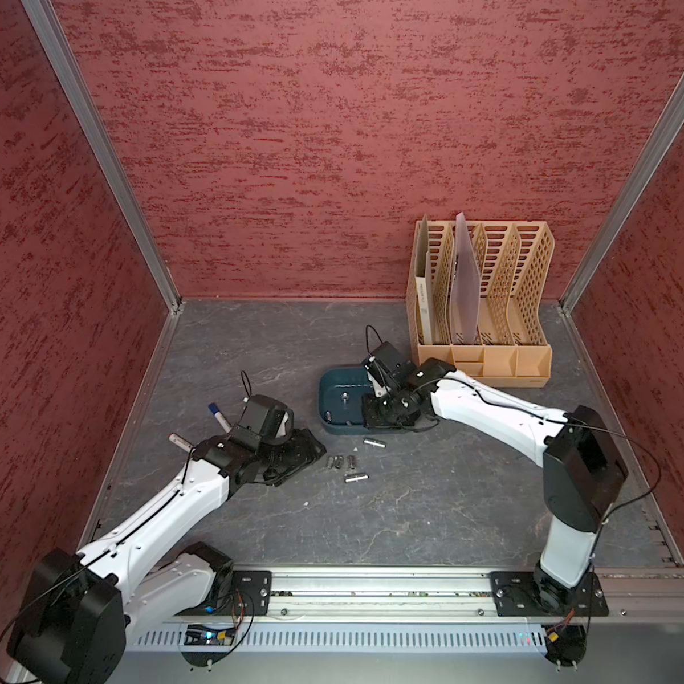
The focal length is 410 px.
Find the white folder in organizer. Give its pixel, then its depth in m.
(422, 291), 0.885 m
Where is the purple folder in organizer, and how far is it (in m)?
(464, 332), 1.153 m
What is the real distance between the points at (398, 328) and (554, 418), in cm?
68.2
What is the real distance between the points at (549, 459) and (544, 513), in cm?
47.1
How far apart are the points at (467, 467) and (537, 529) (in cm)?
17.6
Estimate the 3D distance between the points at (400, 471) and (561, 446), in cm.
48.3
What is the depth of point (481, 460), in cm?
92.6
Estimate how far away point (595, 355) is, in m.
1.14
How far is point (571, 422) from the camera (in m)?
0.50
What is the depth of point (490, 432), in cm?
56.2
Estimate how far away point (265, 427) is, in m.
0.66
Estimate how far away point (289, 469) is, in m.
0.73
